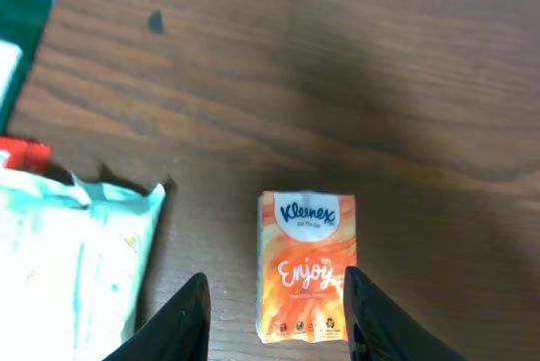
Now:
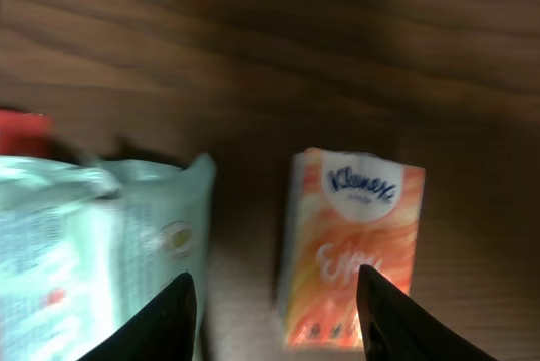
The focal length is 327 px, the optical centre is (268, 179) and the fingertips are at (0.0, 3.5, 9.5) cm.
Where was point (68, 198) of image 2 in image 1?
[53, 206]
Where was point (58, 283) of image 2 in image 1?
[33, 266]
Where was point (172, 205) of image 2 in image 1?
[126, 218]
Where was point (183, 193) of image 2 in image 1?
[137, 211]
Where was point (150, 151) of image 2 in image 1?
[120, 179]
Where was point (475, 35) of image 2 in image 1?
[384, 117]
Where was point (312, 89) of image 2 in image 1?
[252, 146]
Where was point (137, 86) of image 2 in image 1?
[121, 133]
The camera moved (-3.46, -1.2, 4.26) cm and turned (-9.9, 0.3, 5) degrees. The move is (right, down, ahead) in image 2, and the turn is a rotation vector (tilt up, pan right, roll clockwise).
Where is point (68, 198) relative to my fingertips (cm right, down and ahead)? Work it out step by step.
In image 1: (53, 206)
Lens distortion: small
With the camera's turn undone = (53, 206) rotated by (9.9, -0.3, -5) degrees = (52, 168)
Parallax in y = 168 - 198 = -30 px
Pixels from centre = 168 - 179 = -11 px
Depth = (focal length * move down - pixels from centre * move ahead) / parallax = (327 * (-1.2) - (-11) * 4.26) / (-30) = (-392.4 - (-46.86)) / (-30) = -345.54 / (-30) = 11.5 cm
Right of the camera = (x - centre x) * depth / focal length = (68 - 268) * 11.5 / 327 = -7.0 cm
Down from the camera = (y - centre y) * depth / focal length = (198 - 179) * 11.5 / 327 = 0.7 cm
Offset = (right, down, depth) - fingertips = (-7.0, 0.7, 11.5) - (0.0, 3.5, 9.5) = (-7.0, -2.8, 2.0) cm
Between the fingers? no
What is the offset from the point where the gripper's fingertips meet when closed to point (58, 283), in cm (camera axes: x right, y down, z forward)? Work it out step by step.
In image 1: (33, 266)
Lens distortion: small
With the camera's turn undone = (33, 266) rotated by (9.9, -0.3, -5) degrees = (45, 227)
Parallax in y = 227 - 283 = -56 px
Pixels from centre = 227 - 179 = 48 px
Depth = (focal length * move down - pixels from centre * move ahead) / parallax = (327 * (-1.2) - 48 * 4.26) / (-56) = (-392.4 - 204.48) / (-56) = -596.88 / (-56) = 10.7 cm
Right of the camera = (x - centre x) * depth / focal length = (58 - 268) * 10.7 / 327 = -6.9 cm
Down from the camera = (y - centre y) * depth / focal length = (283 - 179) * 10.7 / 327 = 3.4 cm
Offset = (right, down, depth) - fingertips = (-6.9, 3.4, 10.7) - (0.0, 3.5, 9.5) = (-6.9, -0.1, 1.2) cm
Between the fingers? no
